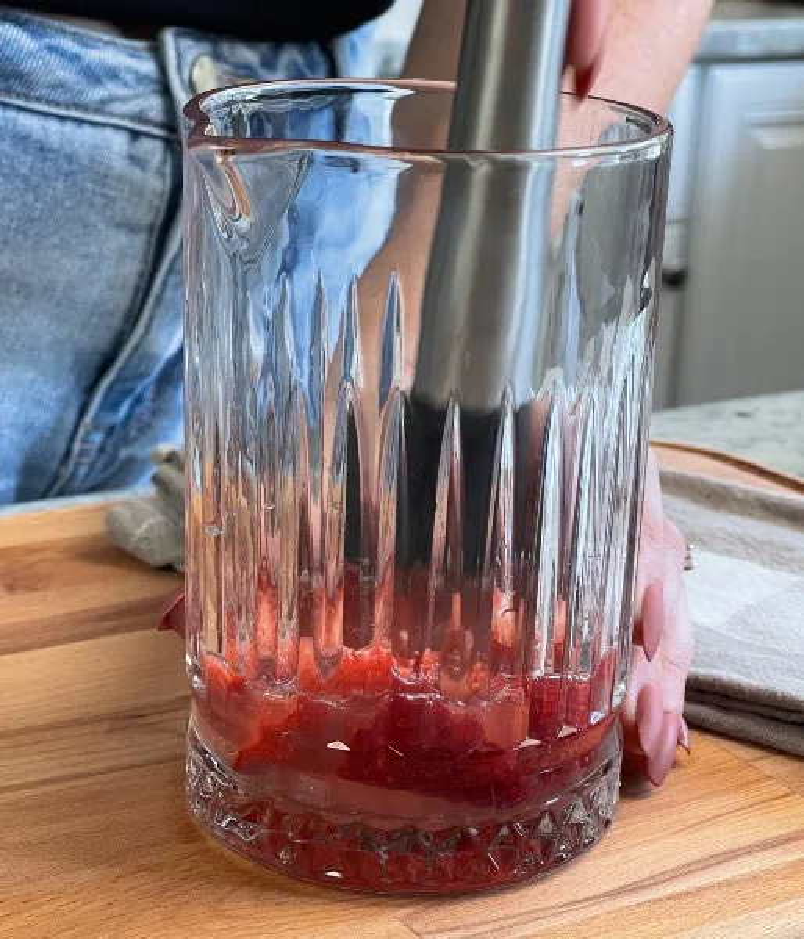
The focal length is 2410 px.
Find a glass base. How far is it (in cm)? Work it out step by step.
Position in the image: (405, 844)
Edges: (202, 825), (603, 834)
Size in pixels = sqrt((603 - 202)^2 + (834 - 825)^2) = 401 px
Physical size: about 8.2 cm
Distance = focal length * physical size / size in pixels = 2410 * 8.2 / 401 = 49.3 cm
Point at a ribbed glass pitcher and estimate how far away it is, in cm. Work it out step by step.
Position in the image: (399, 495)
Edges: (405, 88), (412, 889)
Size in pixels = sqrt((412 - 405)^2 + (889 - 88)^2) = 801 px
Physical size: about 16.1 cm
Distance = focal length * physical size / size in pixels = 2410 * 16.1 / 801 = 48.4 cm
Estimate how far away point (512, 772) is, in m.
0.487
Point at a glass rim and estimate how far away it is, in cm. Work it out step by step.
Position in the image: (287, 88)
Edges: (183, 111), (671, 135)
Size in pixels = sqrt((671 - 183)^2 + (135 - 111)^2) = 489 px
Physical size: about 9.6 cm
Distance = focal length * physical size / size in pixels = 2410 * 9.6 / 489 = 47.3 cm
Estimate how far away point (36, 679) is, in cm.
58.3
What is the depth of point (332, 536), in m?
0.484
